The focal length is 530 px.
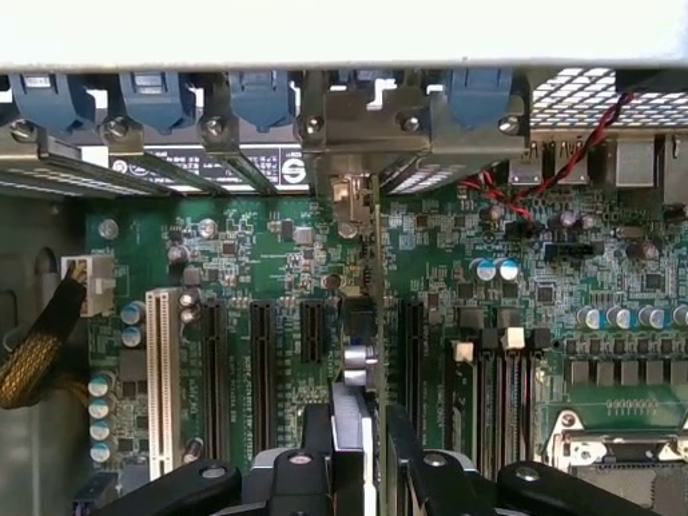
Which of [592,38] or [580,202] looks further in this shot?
[580,202]

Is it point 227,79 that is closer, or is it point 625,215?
point 227,79

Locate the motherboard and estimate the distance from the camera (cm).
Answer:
(250, 253), 21.8 cm

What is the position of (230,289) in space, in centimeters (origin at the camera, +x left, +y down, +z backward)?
(4.8, 1.3, -21.8)

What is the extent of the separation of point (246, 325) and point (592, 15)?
0.582ft

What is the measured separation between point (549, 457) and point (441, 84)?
183 mm

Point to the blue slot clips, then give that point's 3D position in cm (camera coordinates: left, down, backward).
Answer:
(156, 98), at (3.4, -2.9, -9.5)

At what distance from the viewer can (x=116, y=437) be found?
21.6 cm

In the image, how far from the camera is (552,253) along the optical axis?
22.1 centimetres

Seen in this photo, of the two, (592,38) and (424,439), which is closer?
(592,38)

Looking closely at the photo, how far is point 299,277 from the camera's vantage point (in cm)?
22.0

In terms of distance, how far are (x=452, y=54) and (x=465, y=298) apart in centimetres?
16.4

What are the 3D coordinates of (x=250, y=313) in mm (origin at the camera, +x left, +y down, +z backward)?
(38, 23, -212)

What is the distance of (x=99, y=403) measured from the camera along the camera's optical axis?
0.210m

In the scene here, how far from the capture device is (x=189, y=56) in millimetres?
66

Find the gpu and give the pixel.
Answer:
(354,360)

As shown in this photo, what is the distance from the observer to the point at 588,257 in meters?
0.220

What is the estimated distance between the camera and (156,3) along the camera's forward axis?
0.215 ft

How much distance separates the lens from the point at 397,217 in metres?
0.221

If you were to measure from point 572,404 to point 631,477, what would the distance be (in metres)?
0.040
